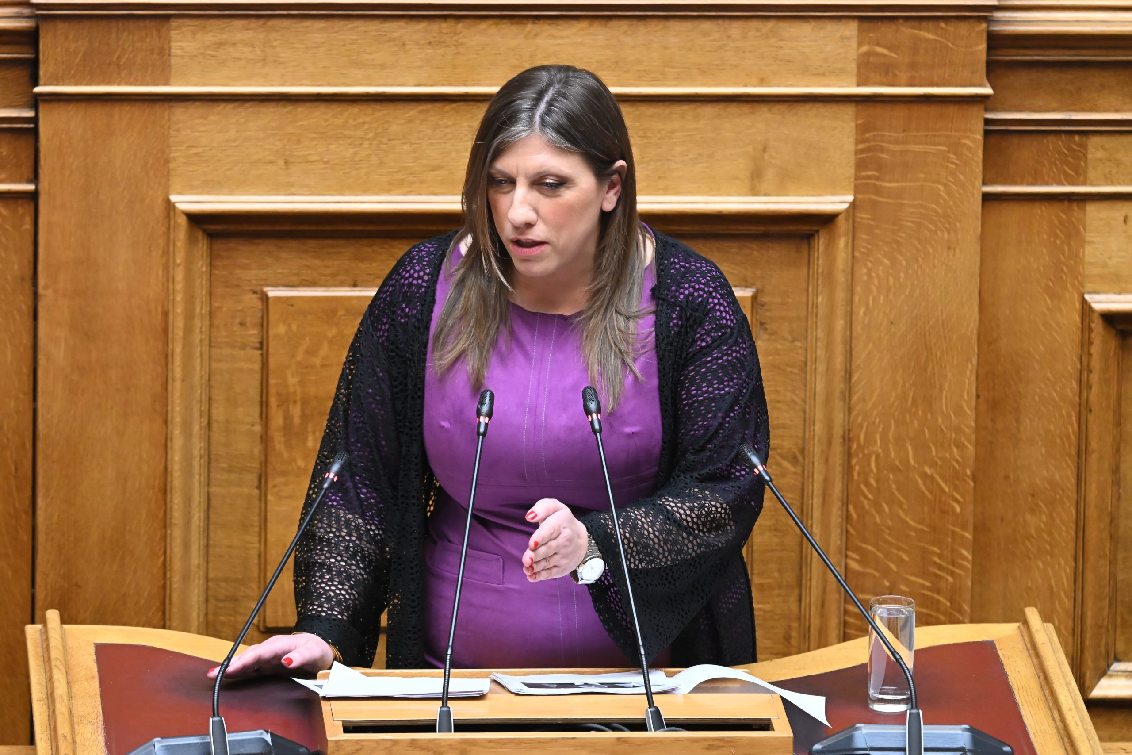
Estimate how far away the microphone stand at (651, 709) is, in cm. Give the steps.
Edges: (588, 385), (658, 732)
Physical size across the line of sight ≈ 40.9 cm
Size in the image = √((658 − 588)² + (732 − 385)²) = 354 px
Focal length ≈ 11930 px
Distance from the camera = focal length × physical size / size in the image = 11930 × 40.9 / 354 = 1378.4 cm
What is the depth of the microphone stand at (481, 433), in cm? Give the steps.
Edges: (488, 389), (443, 732)
Physical size across the line of sight ≈ 40.1 cm
Size in the image = √((488 − 443)² + (732 − 389)²) = 346 px
Distance from the camera = focal length × physical size / size in the image = 11930 × 40.1 / 346 = 1382.6 cm
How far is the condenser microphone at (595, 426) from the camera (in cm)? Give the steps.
Edges: (589, 386), (656, 731)
Physical size across the line of sight ≈ 40.6 cm
Size in the image = √((656 − 589)² + (731 − 386)²) = 351 px
Distance from the camera = focal length × physical size / size in the image = 11930 × 40.6 / 351 = 1379.9 cm
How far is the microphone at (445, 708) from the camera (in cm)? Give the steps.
Edges: (487, 388), (443, 732)
Physical size across the line of sight ≈ 40.2 cm
Size in the image = √((487 − 443)² + (732 − 388)²) = 347 px
Distance from the camera = focal length × physical size / size in the image = 11930 × 40.2 / 347 = 1382.1 cm
